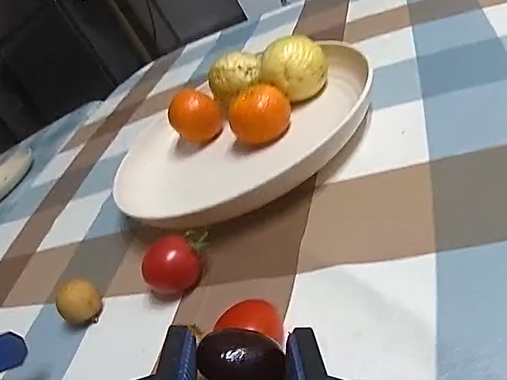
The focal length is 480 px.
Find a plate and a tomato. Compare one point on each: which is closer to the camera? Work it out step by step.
Plate: at (171, 184), depth: about 34.4 cm
Tomato: at (171, 267), depth: about 23.7 cm
Comparison: 23.7 < 34.4
Closer to the camera: tomato
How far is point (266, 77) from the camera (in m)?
0.324
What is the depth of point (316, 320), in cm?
19.5
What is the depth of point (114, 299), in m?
0.280
